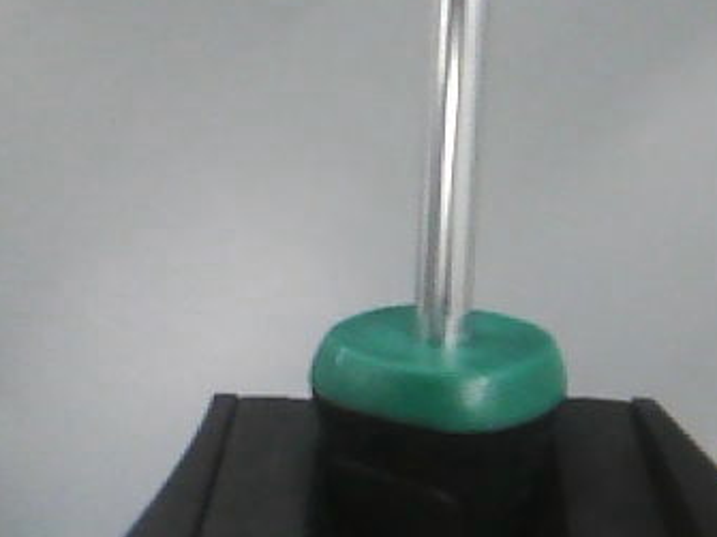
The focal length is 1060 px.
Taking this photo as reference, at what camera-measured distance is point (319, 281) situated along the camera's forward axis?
4.447ft

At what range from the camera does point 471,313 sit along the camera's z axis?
11.7cm

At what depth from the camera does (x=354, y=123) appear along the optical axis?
1485mm

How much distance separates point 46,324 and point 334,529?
1308 millimetres

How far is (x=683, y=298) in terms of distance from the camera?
128.6 cm

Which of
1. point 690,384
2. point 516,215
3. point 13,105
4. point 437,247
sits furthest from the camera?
point 13,105

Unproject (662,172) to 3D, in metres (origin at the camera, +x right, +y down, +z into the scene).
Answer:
(0.405, -0.128, 1.383)

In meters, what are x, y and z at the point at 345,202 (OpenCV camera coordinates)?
(-0.018, -0.089, 1.416)

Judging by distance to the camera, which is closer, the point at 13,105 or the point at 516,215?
the point at 516,215

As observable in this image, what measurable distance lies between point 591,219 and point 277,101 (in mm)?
483

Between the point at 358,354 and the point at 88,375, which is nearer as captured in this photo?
the point at 358,354

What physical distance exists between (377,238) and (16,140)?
1.770 feet

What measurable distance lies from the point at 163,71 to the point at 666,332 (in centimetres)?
81.0

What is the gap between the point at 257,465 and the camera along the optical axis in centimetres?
10.3

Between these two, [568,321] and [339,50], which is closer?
[568,321]

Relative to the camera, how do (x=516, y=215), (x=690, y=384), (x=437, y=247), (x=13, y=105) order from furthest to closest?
(x=13, y=105) → (x=516, y=215) → (x=690, y=384) → (x=437, y=247)

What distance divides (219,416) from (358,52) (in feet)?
4.853

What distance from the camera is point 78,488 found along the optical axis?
1240 millimetres

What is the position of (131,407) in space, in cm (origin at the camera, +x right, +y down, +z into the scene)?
(-26.5, 16.2, 128.5)

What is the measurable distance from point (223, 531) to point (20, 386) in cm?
128.4

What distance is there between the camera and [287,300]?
1344 mm

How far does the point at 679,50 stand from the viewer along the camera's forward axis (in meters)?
1.489

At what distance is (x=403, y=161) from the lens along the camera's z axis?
144.3 centimetres
